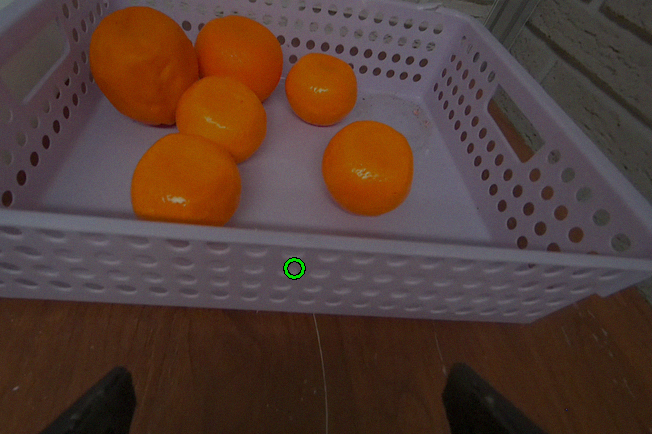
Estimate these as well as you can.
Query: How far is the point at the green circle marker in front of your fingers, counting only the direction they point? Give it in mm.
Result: 36
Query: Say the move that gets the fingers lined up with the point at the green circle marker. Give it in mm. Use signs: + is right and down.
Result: (+1, -13)
